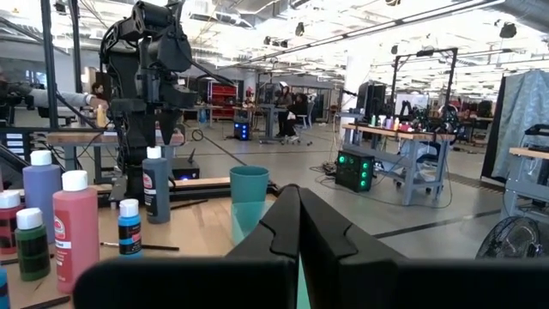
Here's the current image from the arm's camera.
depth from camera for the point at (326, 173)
I'd say 4.31m.
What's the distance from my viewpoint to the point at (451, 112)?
Close to 3.36m.
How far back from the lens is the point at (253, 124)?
The depth is 6.24m.
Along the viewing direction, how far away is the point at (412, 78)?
Around 4.81m.
